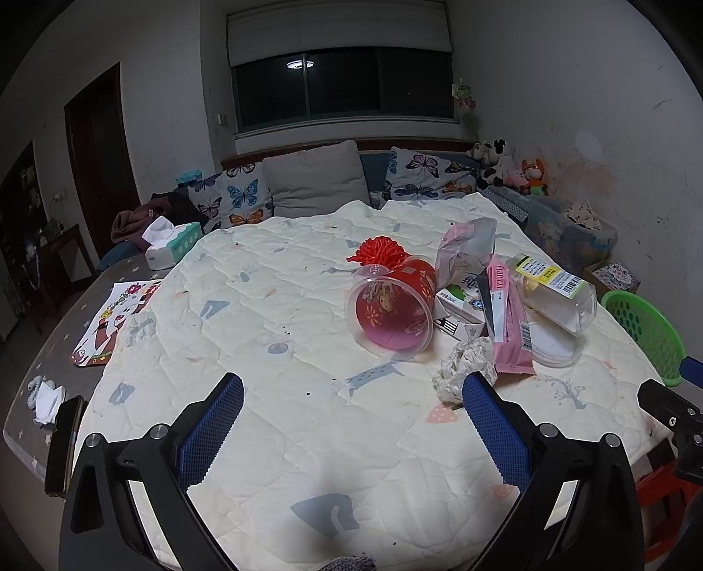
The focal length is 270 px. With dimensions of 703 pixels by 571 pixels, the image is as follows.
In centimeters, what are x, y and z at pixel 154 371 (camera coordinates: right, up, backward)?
(-25.2, -9.4, -27.3)

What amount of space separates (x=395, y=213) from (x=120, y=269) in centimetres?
80.1

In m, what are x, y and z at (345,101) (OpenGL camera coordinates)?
(-0.051, 1.802, -1.993)

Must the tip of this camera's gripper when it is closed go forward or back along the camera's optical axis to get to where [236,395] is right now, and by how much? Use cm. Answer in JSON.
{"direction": "back", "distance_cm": 2.8}

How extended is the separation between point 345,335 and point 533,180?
5.166ft

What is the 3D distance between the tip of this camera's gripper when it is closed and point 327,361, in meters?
0.157

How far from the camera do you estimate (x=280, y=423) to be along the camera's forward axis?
0.224 m

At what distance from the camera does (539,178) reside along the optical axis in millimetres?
1171

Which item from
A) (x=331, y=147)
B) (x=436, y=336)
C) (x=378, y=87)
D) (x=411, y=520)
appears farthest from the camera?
(x=378, y=87)

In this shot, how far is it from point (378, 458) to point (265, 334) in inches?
8.04

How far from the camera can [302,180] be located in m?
1.499

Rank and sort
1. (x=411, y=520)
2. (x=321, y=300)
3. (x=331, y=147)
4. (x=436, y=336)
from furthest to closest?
(x=331, y=147) → (x=321, y=300) → (x=436, y=336) → (x=411, y=520)

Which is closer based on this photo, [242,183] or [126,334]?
[126,334]

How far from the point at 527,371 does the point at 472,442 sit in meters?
0.100

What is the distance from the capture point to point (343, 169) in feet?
4.881

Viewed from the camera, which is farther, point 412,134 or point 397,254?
point 412,134

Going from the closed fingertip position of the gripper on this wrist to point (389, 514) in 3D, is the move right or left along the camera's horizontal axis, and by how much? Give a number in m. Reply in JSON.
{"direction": "right", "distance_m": 0.028}

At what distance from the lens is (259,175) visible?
1512 mm

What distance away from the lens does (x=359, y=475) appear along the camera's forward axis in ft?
0.590

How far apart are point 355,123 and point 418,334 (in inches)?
91.62

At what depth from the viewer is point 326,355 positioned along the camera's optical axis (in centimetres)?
28.9

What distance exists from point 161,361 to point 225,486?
0.664 ft

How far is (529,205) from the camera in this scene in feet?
3.402

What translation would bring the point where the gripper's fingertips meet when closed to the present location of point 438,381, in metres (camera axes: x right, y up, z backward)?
(0.078, -0.039, -0.093)

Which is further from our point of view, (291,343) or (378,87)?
(378,87)

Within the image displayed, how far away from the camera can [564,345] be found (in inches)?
9.97

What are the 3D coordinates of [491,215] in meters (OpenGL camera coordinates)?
(0.347, 0.205, -0.582)
